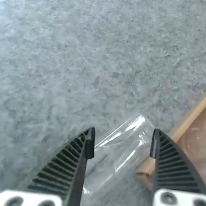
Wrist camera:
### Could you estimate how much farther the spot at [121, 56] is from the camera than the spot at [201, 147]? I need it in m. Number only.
0.063

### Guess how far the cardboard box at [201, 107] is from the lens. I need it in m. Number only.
0.199

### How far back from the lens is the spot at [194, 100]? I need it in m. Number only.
0.235

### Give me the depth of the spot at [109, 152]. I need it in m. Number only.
0.202

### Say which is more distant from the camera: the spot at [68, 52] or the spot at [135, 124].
spot at [68, 52]

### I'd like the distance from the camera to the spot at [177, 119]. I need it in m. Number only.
0.222

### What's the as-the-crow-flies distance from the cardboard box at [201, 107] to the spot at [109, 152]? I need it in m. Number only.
0.108

